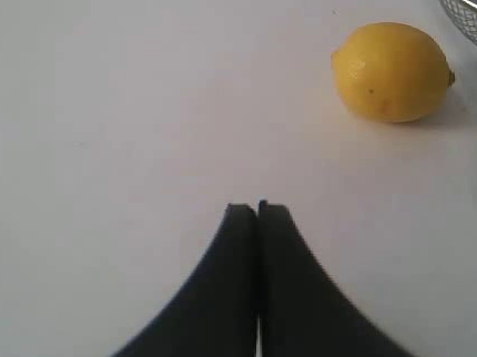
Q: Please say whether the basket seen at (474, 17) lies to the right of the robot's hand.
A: Yes.
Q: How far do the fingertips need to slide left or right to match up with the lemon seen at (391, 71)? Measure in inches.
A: Right by 2.8in.
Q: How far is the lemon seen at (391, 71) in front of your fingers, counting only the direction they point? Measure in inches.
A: 6.5in.
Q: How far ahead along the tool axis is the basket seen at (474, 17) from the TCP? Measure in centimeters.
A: 20.0cm.
